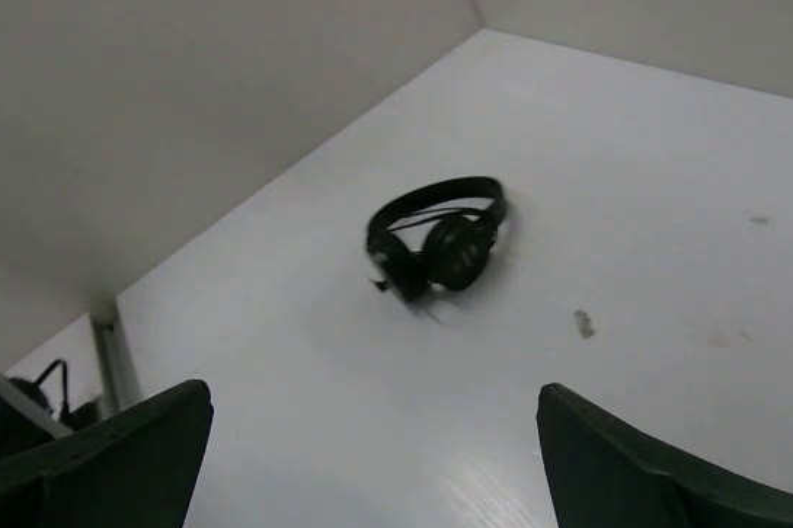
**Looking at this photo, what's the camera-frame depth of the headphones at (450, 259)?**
About 51.5 cm.

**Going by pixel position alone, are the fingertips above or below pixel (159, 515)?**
In the picture, the fingertips are above pixel (159, 515).

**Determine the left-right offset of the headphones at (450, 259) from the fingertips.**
From here, 5.4 cm to the right.

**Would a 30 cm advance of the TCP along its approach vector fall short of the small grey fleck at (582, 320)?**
no

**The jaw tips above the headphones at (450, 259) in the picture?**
No.

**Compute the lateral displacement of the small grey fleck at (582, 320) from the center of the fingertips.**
Close to 16.1 cm to the right.

